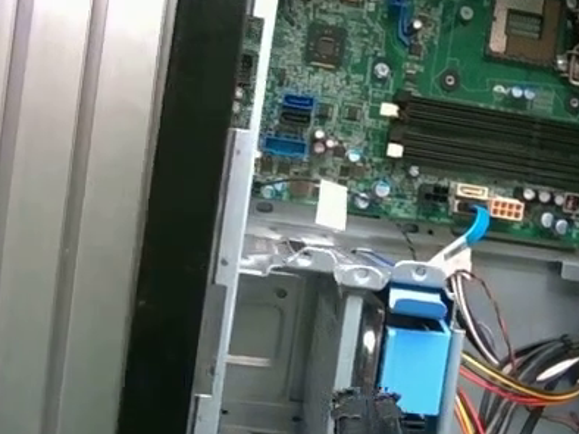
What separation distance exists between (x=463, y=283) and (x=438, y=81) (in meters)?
0.12

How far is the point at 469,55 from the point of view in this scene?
326 mm

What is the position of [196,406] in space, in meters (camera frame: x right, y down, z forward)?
(-0.027, 0.055, 0.171)

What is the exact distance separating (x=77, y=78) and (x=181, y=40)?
0.652 feet

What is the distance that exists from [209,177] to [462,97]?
212mm

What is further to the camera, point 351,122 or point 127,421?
point 351,122

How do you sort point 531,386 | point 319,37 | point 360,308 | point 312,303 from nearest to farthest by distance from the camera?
point 360,308
point 531,386
point 319,37
point 312,303

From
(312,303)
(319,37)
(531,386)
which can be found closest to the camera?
(531,386)

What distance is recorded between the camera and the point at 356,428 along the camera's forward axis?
0.466ft

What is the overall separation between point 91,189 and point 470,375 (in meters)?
0.23

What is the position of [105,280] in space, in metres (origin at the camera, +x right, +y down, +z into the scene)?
(-0.105, 0.036, 0.340)

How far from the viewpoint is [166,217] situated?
0.532 feet

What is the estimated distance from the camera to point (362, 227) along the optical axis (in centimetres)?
33.5

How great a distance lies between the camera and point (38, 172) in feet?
1.10

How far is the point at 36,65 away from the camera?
333 mm

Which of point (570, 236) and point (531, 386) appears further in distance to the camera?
point (570, 236)

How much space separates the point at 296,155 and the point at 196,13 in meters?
0.16

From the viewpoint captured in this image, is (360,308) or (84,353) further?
(84,353)

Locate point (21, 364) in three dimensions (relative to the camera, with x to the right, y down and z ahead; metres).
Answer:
(-0.152, 0.083, 0.339)

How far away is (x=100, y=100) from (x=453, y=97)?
20.1 cm

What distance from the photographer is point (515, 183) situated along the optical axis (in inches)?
12.99

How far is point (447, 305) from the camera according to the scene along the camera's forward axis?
19.3cm

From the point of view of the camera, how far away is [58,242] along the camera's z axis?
1.107 feet
